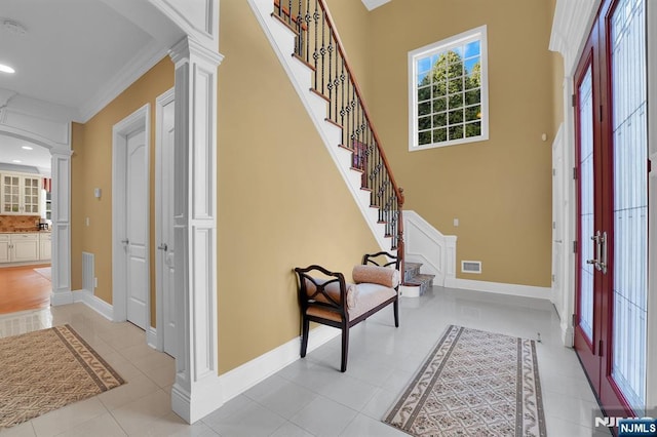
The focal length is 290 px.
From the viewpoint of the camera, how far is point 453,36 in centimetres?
528

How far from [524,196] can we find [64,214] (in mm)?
7186

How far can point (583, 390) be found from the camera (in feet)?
6.71

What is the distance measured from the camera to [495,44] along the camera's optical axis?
488 centimetres

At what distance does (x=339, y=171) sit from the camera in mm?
3246

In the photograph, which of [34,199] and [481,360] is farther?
[34,199]

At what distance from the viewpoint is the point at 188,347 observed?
180 centimetres

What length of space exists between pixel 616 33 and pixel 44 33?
4.51 meters

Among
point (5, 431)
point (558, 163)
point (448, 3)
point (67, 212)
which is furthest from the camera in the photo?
point (448, 3)

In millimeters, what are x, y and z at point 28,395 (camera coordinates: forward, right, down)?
(2057, -2160, 1274)

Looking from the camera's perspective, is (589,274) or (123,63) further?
(123,63)

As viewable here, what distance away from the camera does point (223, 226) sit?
2010 mm

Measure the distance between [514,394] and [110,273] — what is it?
14.6ft

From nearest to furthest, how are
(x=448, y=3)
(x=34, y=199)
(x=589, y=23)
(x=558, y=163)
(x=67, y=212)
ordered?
1. (x=589, y=23)
2. (x=558, y=163)
3. (x=67, y=212)
4. (x=448, y=3)
5. (x=34, y=199)

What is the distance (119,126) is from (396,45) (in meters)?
5.35

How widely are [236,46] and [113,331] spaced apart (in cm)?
328

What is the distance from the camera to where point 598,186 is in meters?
1.97

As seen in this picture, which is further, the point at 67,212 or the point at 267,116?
the point at 67,212

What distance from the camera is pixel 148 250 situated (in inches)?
115

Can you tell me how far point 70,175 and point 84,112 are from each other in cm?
100

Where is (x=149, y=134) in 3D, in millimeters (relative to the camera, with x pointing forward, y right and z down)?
(2949, -1848, -863)

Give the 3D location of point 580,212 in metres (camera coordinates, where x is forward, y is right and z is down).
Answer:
(2.60, 2.29, -0.05)

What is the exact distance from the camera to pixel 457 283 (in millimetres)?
5082
